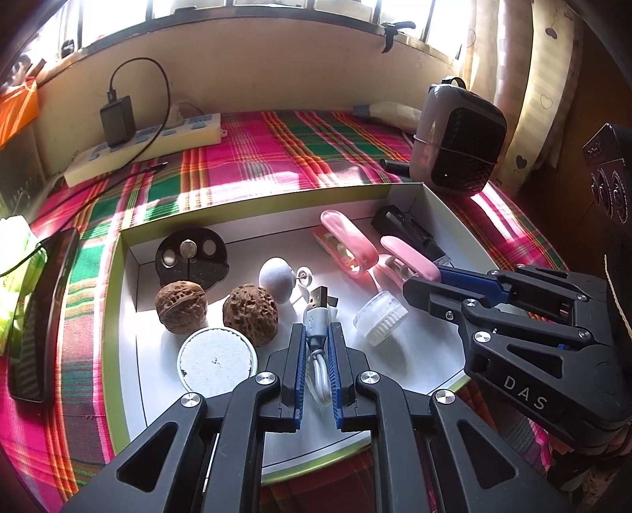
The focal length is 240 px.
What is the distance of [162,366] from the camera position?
0.348 feet

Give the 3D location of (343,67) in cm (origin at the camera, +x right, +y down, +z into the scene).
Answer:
(5.2, -38.7, 34.9)

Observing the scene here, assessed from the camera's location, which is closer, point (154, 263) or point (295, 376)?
point (295, 376)

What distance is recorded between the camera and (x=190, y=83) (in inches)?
10.99

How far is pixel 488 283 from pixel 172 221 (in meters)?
0.194

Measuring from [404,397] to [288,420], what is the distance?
0.038 metres

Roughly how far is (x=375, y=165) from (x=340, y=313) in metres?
0.217

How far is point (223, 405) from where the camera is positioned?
67mm

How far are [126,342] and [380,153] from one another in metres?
0.352

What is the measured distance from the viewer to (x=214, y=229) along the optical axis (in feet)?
0.491

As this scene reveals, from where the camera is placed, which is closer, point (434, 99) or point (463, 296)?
point (463, 296)

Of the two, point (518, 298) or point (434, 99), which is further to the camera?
point (434, 99)

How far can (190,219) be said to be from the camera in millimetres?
136

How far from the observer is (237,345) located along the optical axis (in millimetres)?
93

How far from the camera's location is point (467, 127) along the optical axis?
0.603ft

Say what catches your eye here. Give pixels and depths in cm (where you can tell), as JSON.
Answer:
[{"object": "round white disc", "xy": [216, 361], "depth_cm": 8.8}, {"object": "coiled white USB cable", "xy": [318, 316]}]

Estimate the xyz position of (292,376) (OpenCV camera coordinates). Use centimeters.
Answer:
(-0.8, 3.8, 8.0)

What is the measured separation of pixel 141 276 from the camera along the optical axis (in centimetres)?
13.7
